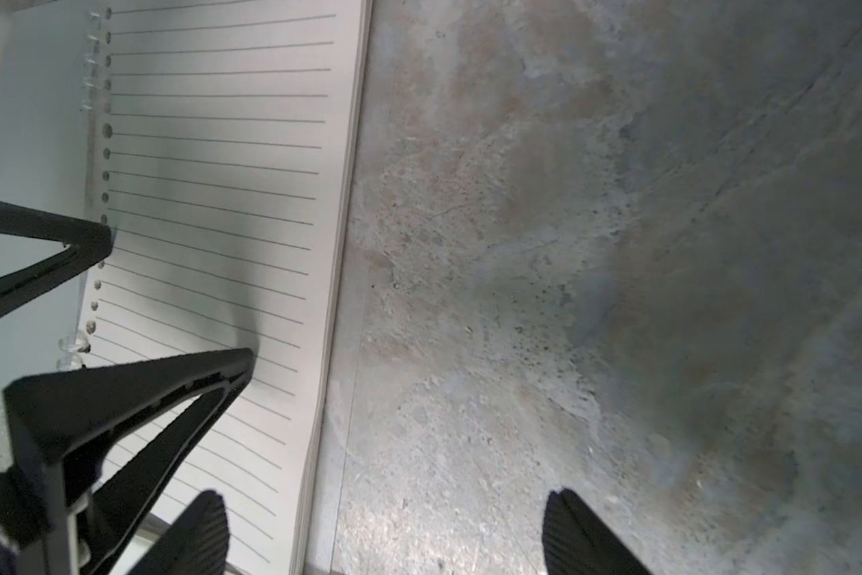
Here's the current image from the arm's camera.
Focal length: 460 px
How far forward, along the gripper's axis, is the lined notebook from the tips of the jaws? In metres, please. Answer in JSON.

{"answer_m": 0.138}

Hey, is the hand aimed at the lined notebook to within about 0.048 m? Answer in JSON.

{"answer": false}

